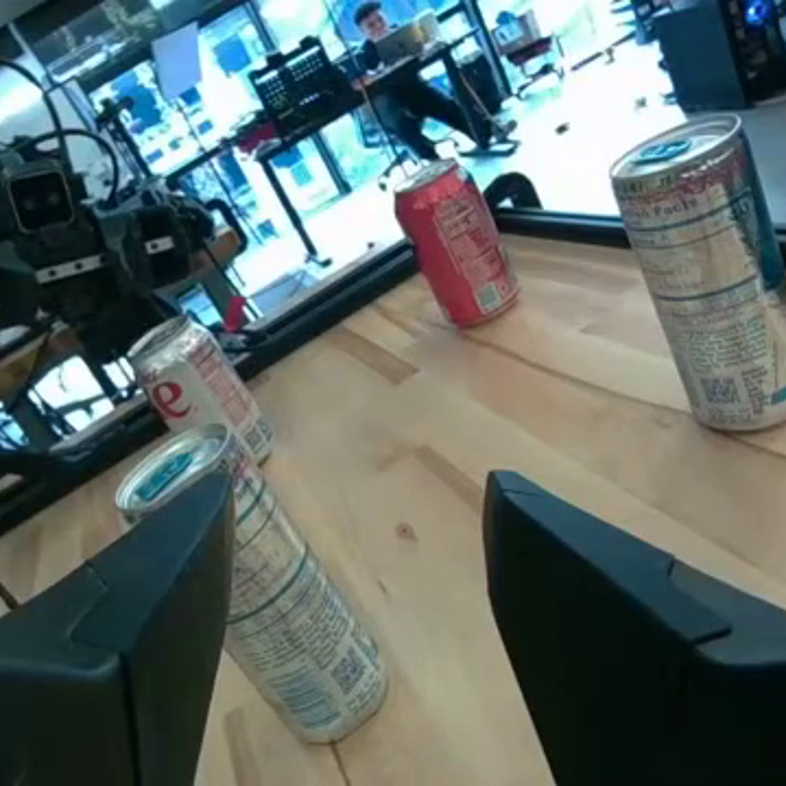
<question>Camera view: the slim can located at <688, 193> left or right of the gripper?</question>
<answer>right</answer>
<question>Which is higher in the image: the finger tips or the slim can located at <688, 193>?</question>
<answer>the slim can located at <688, 193></answer>
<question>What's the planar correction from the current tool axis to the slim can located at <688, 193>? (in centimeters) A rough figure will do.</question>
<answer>right by 14; up by 3</answer>
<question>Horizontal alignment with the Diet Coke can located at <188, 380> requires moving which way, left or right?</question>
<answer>left</answer>
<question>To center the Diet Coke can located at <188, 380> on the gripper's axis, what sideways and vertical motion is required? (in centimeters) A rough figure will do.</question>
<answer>left by 10; down by 12</answer>
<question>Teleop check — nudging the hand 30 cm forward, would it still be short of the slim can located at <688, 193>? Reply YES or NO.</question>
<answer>NO</answer>
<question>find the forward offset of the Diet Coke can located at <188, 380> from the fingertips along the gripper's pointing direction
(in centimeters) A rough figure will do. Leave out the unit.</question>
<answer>39</answer>
